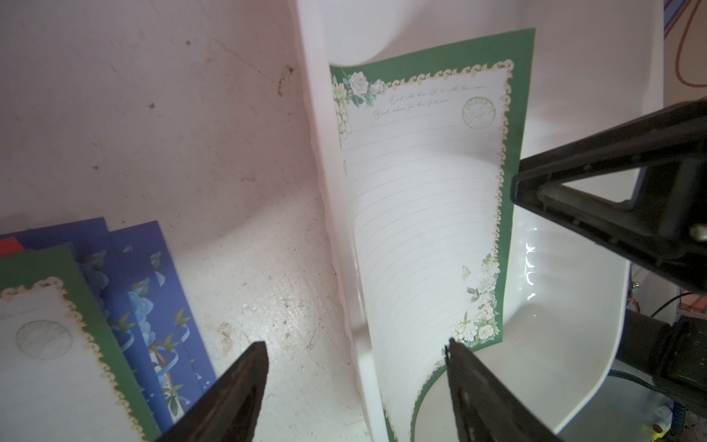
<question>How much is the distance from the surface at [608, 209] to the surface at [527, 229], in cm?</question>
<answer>approx. 12.7 centimetres</answer>
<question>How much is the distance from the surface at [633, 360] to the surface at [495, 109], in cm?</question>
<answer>approx. 35.3 centimetres</answer>
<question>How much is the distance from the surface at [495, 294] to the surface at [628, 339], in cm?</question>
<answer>approx. 21.0 centimetres</answer>
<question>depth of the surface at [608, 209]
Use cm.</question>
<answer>approx. 12.1 centimetres</answer>
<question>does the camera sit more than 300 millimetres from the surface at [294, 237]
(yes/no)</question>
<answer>no</answer>
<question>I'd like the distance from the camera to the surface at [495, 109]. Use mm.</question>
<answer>approx. 162 millimetres</answer>
